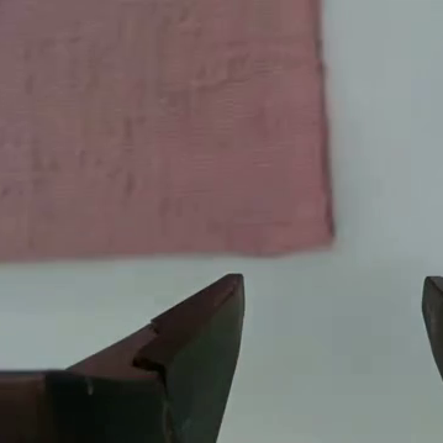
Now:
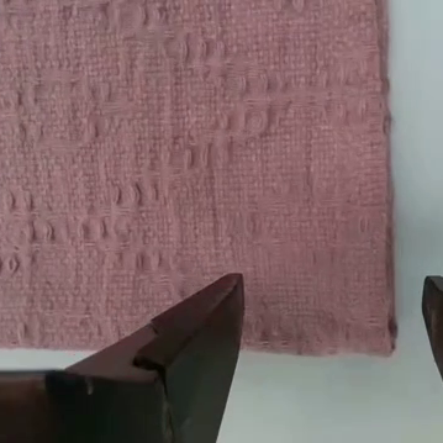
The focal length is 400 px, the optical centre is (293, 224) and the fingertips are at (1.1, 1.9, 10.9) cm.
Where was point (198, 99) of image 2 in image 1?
[176, 53]
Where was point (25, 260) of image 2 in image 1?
[28, 186]
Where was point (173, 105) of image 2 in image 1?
[157, 58]
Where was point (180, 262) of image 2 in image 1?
[161, 184]
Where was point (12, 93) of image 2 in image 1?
[21, 48]
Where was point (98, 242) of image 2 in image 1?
[92, 170]
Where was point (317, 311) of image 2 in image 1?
[267, 217]
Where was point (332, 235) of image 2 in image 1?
[281, 160]
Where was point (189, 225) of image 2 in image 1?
[168, 154]
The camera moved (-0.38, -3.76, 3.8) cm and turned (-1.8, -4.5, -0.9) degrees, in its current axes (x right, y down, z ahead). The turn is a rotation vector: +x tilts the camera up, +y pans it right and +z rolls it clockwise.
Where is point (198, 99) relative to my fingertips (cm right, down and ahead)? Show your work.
In image 1: (176, 53)
Lens distortion: small
Corrected for the turn = (176, 53) rotated by (1.8, 4.5, 0.9) degrees = (211, 40)
Parallax in y = 40 - 99 = -59 px
Pixels from centre = 40 - 224 = -184 px
Depth = (focal length · move down - pixels from centre · move ahead) / parallax = (400 · (-3.76) - (-184) · 3.8) / (-59) = (-1504 - (-699.2)) / (-59) = -804.8 / (-59) = 13.6 cm
Right of the camera = (x - centre x) · depth / focal length = (198 - 293) · 13.6 / 400 = -3.2 cm
Down from the camera = (y - centre y) · depth / focal length = (99 - 224) · 13.6 / 400 = -4.2 cm
From the fingertips = (right, down, depth) - fingertips = (-3.2, -4.2, 13.6) - (1.1, 1.9, 10.9) = (-4.3, -6.1, 2.7) cm
Between the fingers? no
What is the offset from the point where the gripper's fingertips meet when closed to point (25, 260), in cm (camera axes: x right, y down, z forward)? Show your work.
In image 1: (28, 186)
Lens distortion: small
Corrected for the turn = (28, 186) rotated by (1.8, 4.5, 0.9) degrees = (71, 172)
Parallax in y = 172 - 260 = -88 px
Pixels from centre = 172 - 224 = -52 px
Depth = (focal length · move down - pixels from centre · move ahead) / parallax = (400 · (-3.76) - (-52) · 3.8) / (-88) = (-1504 - (-197.6)) / (-88) = -1306.4 / (-88) = 14.8 cm
Right of the camera ≈ -10.1 cm
Down from the camera ≈ 1.4 cm
From the fingertips = (right, down, depth) - fingertips = (-10.1, 1.4, 14.8) - (1.1, 1.9, 10.9) = (-11.2, -0.5, 3.9) cm
Between the fingers? no
